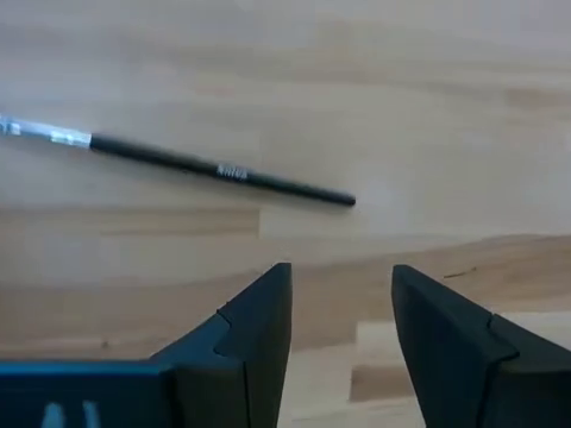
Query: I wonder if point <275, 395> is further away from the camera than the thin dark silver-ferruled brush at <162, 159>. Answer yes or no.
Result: no
